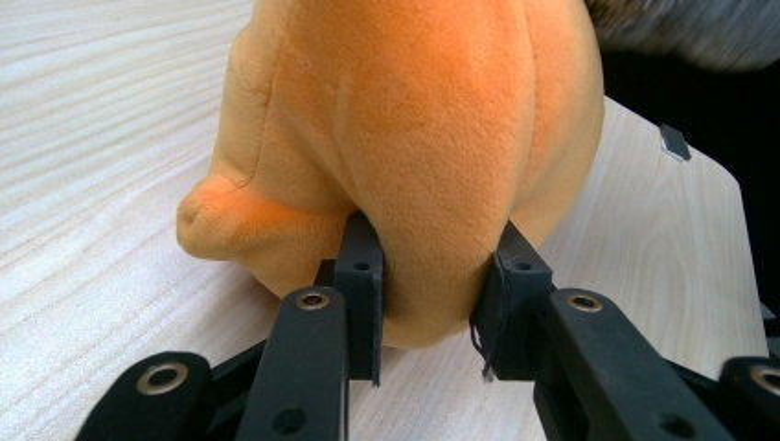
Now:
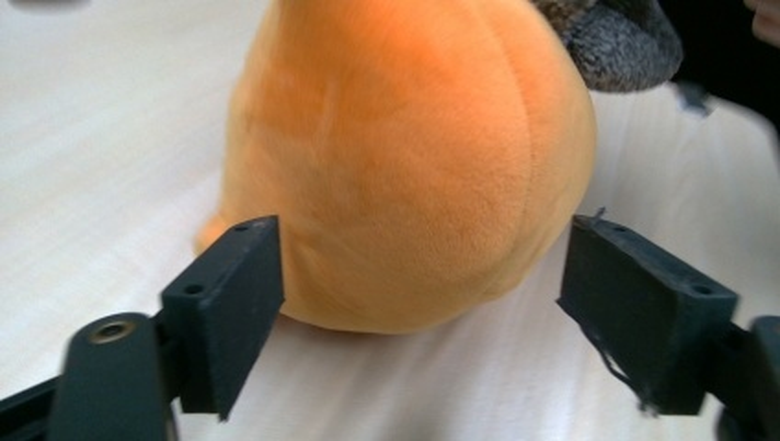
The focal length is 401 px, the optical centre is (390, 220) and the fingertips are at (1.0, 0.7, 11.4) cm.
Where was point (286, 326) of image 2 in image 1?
[255, 292]
